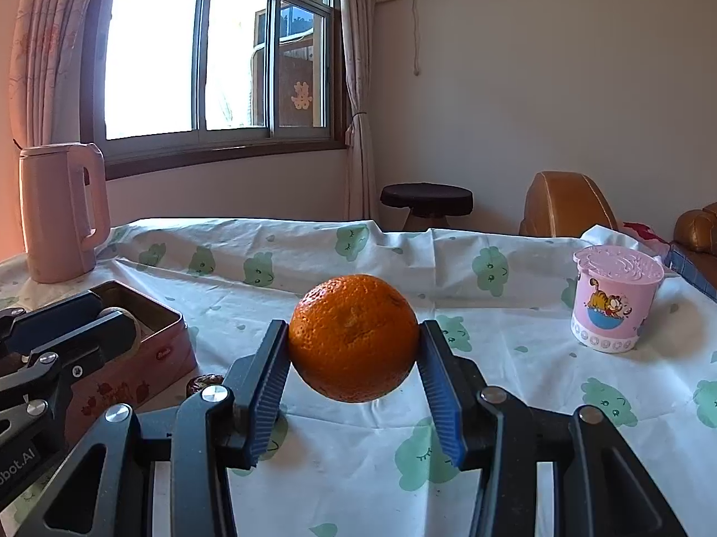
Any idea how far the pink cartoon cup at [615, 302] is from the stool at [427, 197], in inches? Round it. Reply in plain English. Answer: From the pink cartoon cup at [615, 302] to the stool at [427, 197] it is 70 in.
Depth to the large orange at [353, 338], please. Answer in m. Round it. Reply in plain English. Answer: In this image, the depth of the large orange at [353, 338] is roughly 0.10 m.
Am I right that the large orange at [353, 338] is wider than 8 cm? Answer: Nope.
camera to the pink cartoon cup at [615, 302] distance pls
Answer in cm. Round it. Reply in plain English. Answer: In this image, the depth of the pink cartoon cup at [615, 302] is roughly 24 cm.
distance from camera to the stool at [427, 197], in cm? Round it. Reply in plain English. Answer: The stool at [427, 197] lies at roughly 197 cm from the camera.
